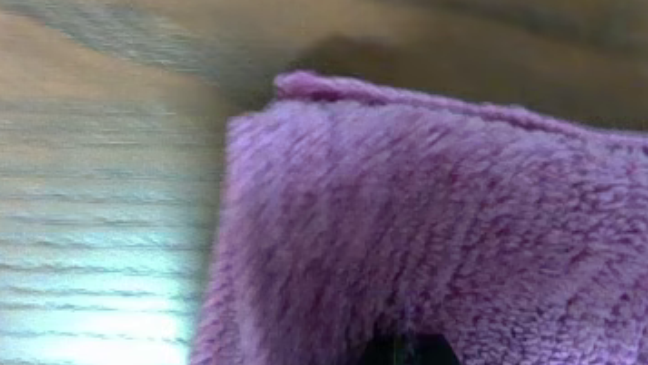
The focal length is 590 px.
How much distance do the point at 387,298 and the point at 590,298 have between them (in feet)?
0.107

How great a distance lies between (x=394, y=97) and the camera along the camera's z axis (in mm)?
97

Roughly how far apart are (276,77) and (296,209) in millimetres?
25

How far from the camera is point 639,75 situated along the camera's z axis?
0.330ft

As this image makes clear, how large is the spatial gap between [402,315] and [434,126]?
0.030 meters

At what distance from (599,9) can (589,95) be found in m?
0.015

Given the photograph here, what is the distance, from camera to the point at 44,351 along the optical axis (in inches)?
4.23

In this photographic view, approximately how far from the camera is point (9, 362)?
10.8 cm

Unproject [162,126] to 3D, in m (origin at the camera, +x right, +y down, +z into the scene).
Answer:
(-0.027, -0.010, 0.102)

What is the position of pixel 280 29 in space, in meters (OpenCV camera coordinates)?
(-0.007, -0.026, 0.100)

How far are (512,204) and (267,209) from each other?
1.48 inches

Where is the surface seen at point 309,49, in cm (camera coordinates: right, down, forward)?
(-0.2, -2.3, 10.1)

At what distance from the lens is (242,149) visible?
3.68 inches

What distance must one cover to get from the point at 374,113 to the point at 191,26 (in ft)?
0.115

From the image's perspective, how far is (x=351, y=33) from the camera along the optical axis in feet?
0.329

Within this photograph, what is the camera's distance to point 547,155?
0.089 metres

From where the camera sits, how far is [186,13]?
10.0 centimetres

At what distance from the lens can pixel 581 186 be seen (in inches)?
3.47
